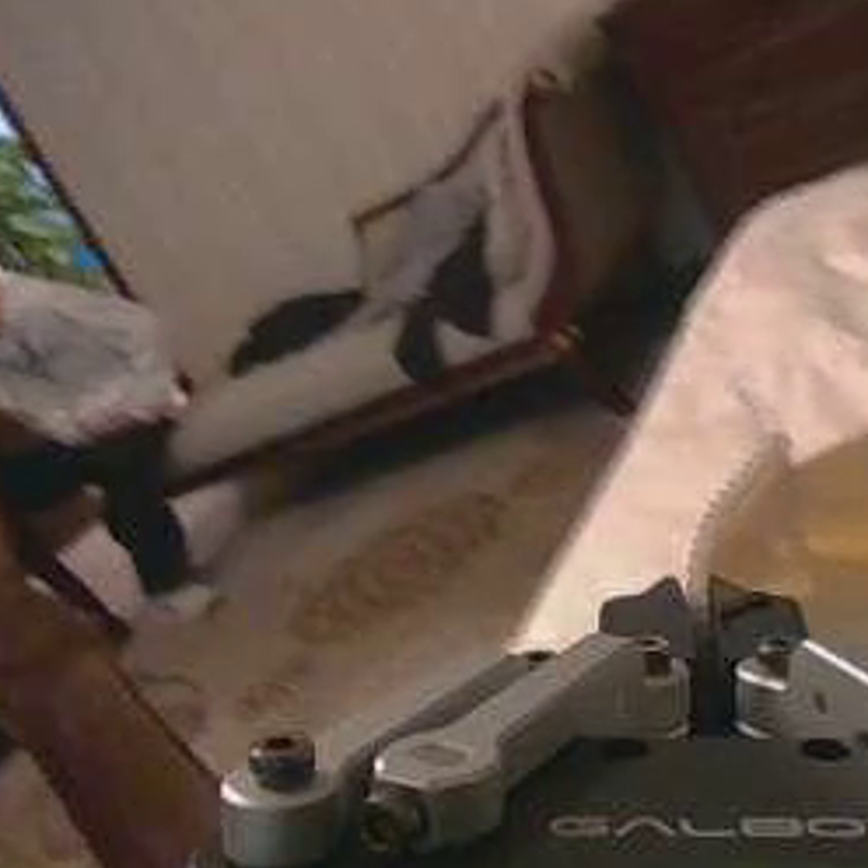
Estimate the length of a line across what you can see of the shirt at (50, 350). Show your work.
Actual size ≈ 40.6 cm
Edges: (34, 424), (66, 285)
Size in the image = √((66 - 34)² + (424 - 285)²) = 143 px
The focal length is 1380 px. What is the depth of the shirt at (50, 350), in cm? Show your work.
Depth = focal length · actual size / size in the image = 1380 · 40.6 / 143 = 391.8 cm
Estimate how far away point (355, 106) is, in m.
4.184
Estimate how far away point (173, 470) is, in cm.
392.0
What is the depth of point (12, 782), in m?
3.219
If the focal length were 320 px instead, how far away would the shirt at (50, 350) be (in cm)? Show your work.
Depth = focal length · actual size / size in the image = 320 · 40.6 / 143 = 90.9 cm
